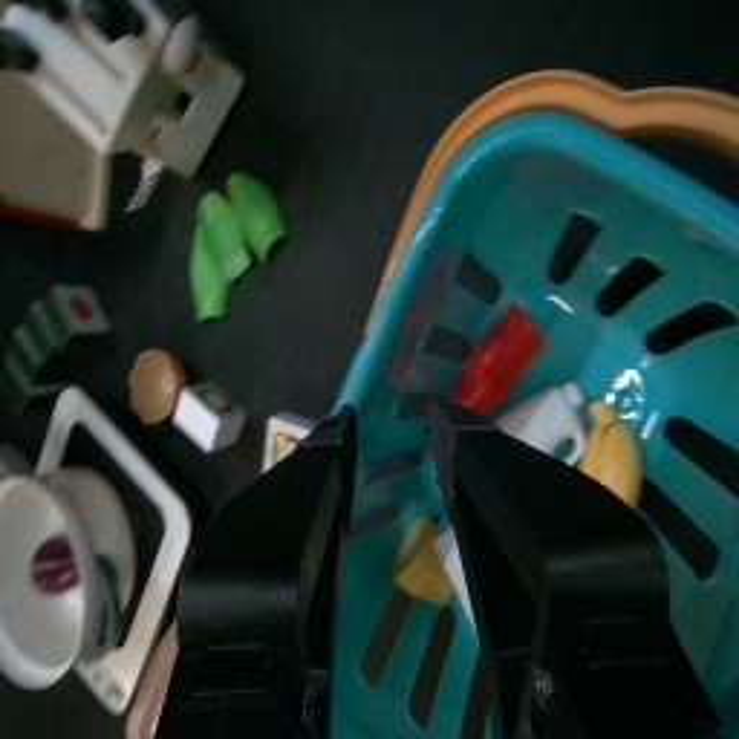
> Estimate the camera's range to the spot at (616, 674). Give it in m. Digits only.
0.066
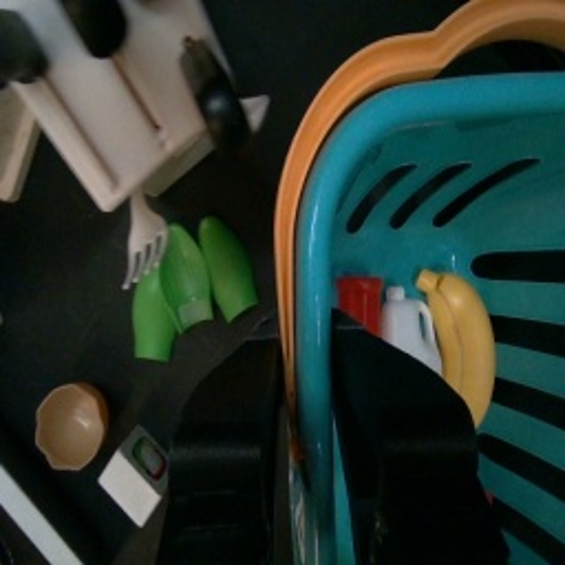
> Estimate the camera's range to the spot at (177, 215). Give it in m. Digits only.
0.252
